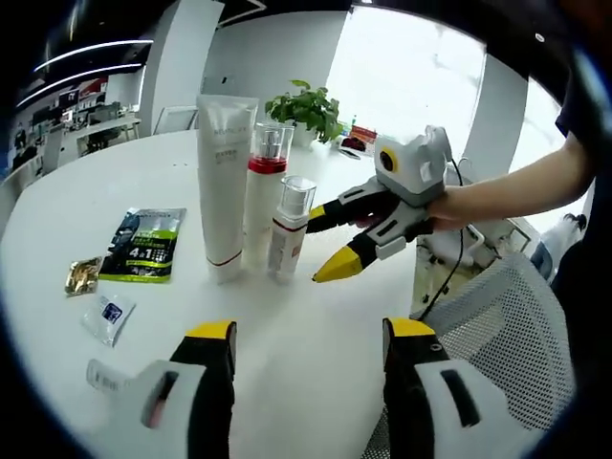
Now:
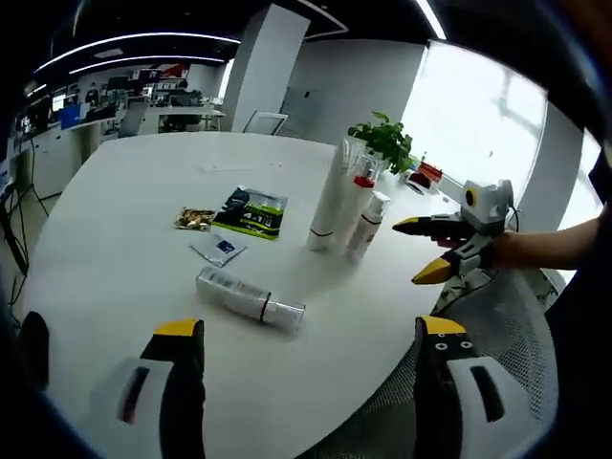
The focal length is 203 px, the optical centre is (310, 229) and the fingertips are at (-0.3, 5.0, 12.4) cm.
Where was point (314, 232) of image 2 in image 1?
[210, 261]
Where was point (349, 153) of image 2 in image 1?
[229, 127]
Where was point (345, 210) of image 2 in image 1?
[250, 215]
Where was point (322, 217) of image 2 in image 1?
[212, 239]
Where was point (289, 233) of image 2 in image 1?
[186, 265]
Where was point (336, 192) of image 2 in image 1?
[217, 195]
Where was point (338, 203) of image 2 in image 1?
[228, 210]
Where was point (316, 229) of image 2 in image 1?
[210, 256]
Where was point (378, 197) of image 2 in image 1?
[292, 187]
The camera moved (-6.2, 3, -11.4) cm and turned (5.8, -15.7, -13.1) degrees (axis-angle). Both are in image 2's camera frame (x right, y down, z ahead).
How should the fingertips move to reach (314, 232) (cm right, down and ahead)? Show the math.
In image 1: (210, 261)
Lens distortion: too large to triangulate
Depth ≈ 32.2 cm
Right of the camera = (x - centre x) * depth / focal length = (314 - 310) * 32.2 / 203 = 0.6 cm
Down from the camera = (y - centre y) * depth / focal length = (232 - 229) * 32.2 / 203 = 0.5 cm
Offset = (right, down, depth) - fingertips = (0.6, 0.5, 32.2) - (-0.3, 5.0, 12.4) = (0.9, -4.5, 19.8) cm
Would the fingertips close on that exact spot? no
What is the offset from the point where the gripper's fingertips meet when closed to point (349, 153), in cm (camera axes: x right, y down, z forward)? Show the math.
In image 1: (229, 127)
Lens distortion: too large to triangulate
Depth ≈ 25.8 cm
Right of the camera ≈ 5.3 cm
Down from the camera ≈ -10.3 cm
Offset = (right, down, depth) - fingertips = (5.3, -10.3, 25.8) - (-0.3, 5.0, 12.4) = (5.6, -15.3, 13.4) cm
Would the fingertips close on that exact spot? no
